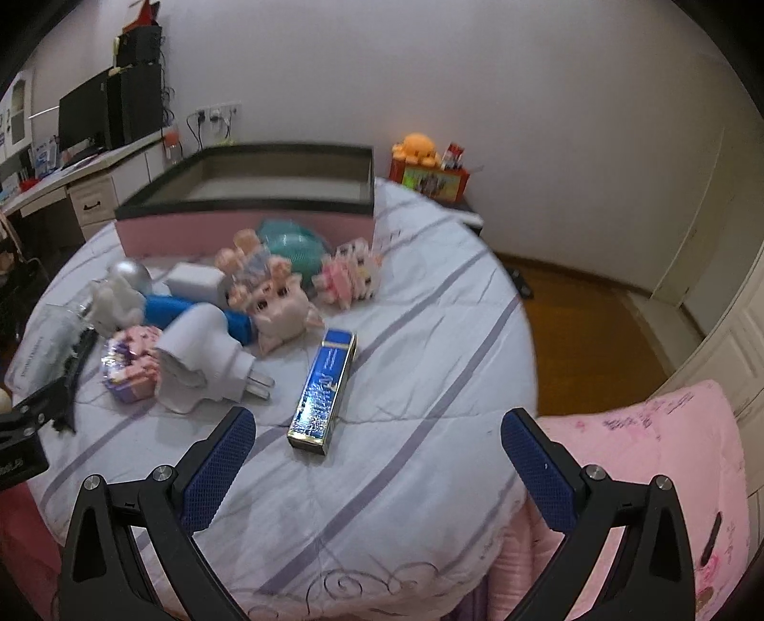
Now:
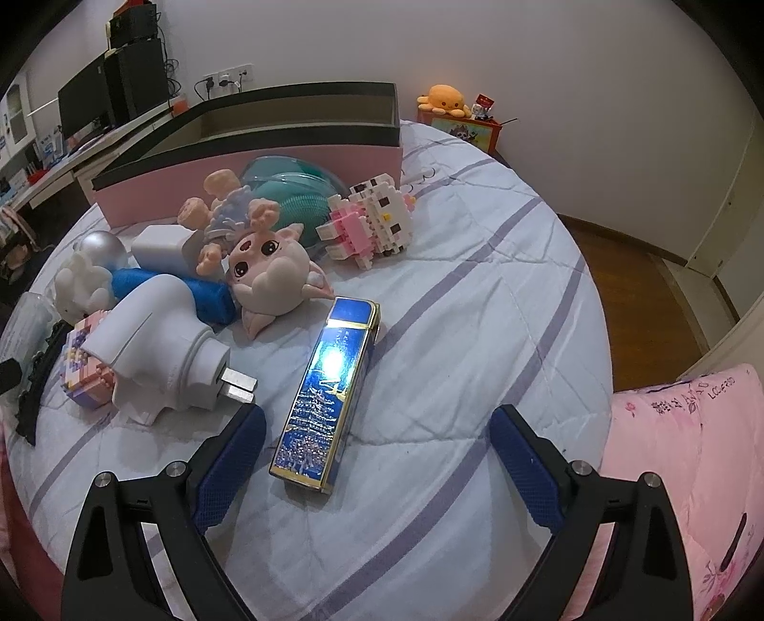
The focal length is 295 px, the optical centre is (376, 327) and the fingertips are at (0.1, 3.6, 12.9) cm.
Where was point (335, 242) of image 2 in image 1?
[325, 290]
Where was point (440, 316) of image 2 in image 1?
[397, 342]
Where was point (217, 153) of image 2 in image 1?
[230, 208]
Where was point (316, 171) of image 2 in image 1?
[311, 233]
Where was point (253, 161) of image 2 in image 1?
[263, 222]
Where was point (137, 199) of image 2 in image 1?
[154, 236]
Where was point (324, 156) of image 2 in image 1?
[316, 222]
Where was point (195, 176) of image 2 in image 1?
[211, 224]
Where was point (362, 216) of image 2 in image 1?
[345, 272]
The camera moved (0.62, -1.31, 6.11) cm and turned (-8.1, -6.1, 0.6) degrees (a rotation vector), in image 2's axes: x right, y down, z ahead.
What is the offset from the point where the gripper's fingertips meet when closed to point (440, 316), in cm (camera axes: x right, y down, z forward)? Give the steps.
Match in image 1: (397, 342)
Lens distortion: small
Corrected for the turn = (397, 342) rotated by (8.1, 6.1, -0.6) degrees = (429, 300)
Shift in y = 300 - 316 = -16 px
Pixels from centre = 300 - 327 = -27 px
Depth = (focal length * move down - pixels from centre * move ahead) / shift = (295 * (-1.31) - (-27) * 6.11) / (-16) = (-386.45 - (-164.97)) / (-16) = -221.48 / (-16) = 13.8 cm
Right of the camera = (x - centre x) * depth / focal length = (440 - 376) * 13.8 / 295 = 3.0 cm
Down from the camera = (y - centre y) * depth / focal length = (316 - 327) * 13.8 / 295 = -0.5 cm
Offset = (right, down, depth) - fingertips = (3.0, -0.5, 13.8) - (0.1, 3.6, 12.9) = (2.9, -4.1, 0.9) cm
Between the fingers? no
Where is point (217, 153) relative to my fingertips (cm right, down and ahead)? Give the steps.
Match in image 1: (230, 208)
Lens distortion: too large to triangulate
Depth by eye ≈ 14.9 cm
Right of the camera ≈ -10.5 cm
Down from the camera ≈ -11.6 cm
Offset = (right, down, depth) - fingertips = (-10.5, -11.6, 14.9) - (0.1, 3.6, 12.9) = (-10.6, -15.2, 2.0) cm
Between the fingers? no
